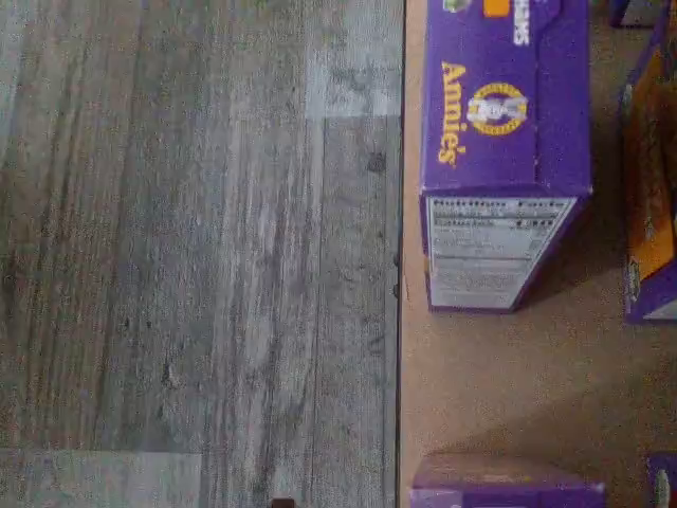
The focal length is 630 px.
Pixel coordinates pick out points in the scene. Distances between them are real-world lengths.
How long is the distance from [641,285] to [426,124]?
191 mm

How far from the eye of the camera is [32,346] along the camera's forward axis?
469 millimetres

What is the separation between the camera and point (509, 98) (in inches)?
7.03

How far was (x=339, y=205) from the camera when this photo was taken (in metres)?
0.465

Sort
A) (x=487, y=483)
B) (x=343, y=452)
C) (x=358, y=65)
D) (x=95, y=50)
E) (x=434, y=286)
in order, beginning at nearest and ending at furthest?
(x=487, y=483), (x=434, y=286), (x=343, y=452), (x=358, y=65), (x=95, y=50)

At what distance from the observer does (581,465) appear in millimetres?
337

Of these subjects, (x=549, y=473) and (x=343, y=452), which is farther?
(x=343, y=452)

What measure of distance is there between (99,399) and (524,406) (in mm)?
290

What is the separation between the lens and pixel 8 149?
51.4 cm

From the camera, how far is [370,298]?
1.461ft

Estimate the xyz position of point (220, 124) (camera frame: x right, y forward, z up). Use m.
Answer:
(-0.098, 0.494, 0.109)

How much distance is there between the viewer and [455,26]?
0.188 metres

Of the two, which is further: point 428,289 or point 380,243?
point 380,243

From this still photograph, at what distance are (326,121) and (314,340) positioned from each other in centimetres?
16.6

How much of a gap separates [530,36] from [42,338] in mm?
415

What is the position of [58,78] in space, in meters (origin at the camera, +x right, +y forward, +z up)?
(-0.236, 0.524, 0.152)

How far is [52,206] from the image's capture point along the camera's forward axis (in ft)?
1.626

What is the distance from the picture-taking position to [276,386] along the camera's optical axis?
0.438m

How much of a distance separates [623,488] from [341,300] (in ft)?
0.683

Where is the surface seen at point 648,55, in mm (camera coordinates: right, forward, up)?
(149, 317, 104)

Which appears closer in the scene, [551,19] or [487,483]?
[487,483]

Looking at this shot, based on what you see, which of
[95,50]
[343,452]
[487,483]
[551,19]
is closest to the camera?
[487,483]

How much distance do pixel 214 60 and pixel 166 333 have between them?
0.718 feet
